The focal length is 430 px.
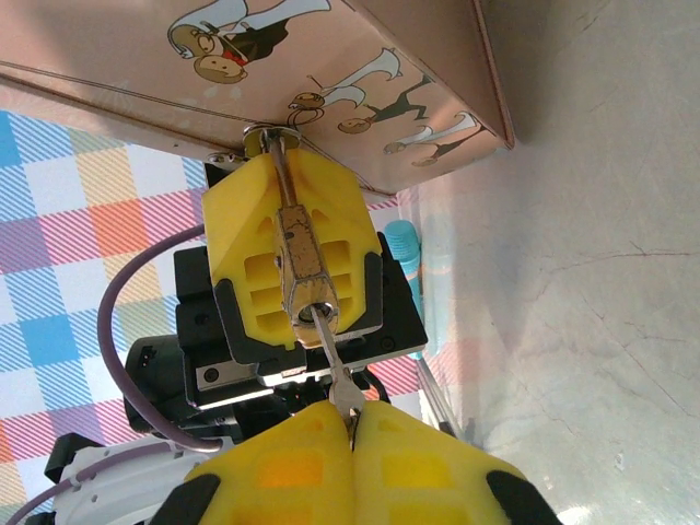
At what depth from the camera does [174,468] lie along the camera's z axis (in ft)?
1.043

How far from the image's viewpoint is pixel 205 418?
242 millimetres

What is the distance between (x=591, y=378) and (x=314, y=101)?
0.531ft

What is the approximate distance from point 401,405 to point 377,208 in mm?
372

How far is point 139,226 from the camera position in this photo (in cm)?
73.4

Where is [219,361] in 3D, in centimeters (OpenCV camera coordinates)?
(-5.2, 4.1, 17.8)

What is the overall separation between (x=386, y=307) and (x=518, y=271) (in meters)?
0.100

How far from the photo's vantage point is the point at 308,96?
0.137 meters

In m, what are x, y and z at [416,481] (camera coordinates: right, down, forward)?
(0.012, 0.036, 0.072)

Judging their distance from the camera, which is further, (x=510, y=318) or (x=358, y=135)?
(x=510, y=318)

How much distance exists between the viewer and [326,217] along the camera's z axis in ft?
0.411

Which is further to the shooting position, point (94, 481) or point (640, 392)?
point (94, 481)

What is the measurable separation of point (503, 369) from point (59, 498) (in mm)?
356

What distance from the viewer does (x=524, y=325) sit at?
9.83 inches

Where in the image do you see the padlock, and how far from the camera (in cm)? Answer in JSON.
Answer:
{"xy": [296, 256], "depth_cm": 11.7}

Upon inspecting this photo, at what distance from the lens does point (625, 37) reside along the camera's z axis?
0.131 meters

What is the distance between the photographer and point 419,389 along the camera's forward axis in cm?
78.6

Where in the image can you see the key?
(334,368)

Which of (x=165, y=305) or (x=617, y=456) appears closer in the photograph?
(x=617, y=456)
